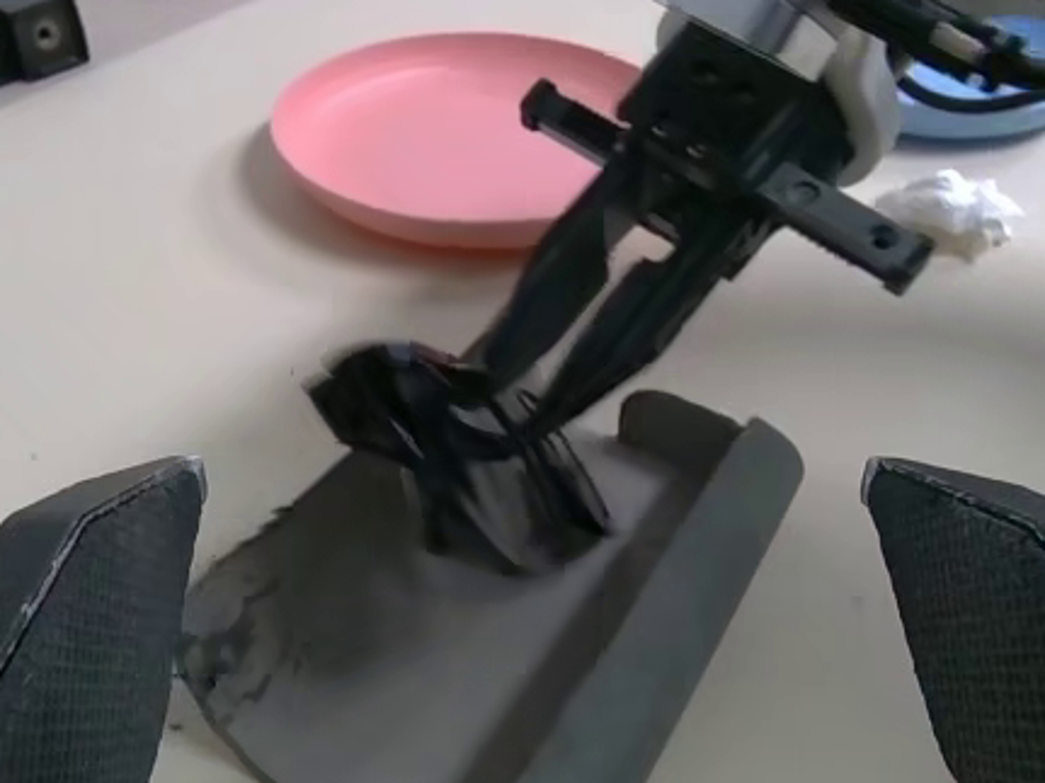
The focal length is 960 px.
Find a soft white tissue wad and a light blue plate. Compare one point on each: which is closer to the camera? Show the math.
Soft white tissue wad: pixel (968, 219), depth ≈ 38.6 cm
Light blue plate: pixel (1034, 117), depth ≈ 44.7 cm
Compare the depths: 38.6 < 44.7
Answer: soft white tissue wad
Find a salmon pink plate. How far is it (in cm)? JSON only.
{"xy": [403, 134], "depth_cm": 45.6}
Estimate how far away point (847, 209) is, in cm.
21.0
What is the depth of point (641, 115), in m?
0.232
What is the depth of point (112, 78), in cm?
52.8
